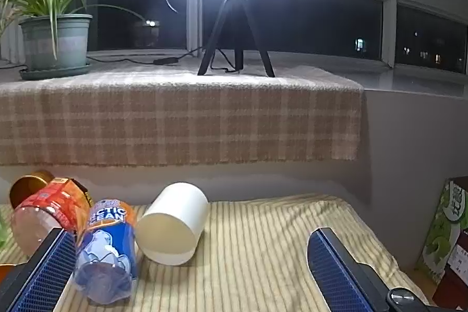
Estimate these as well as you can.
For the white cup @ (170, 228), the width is 6.7 cm.
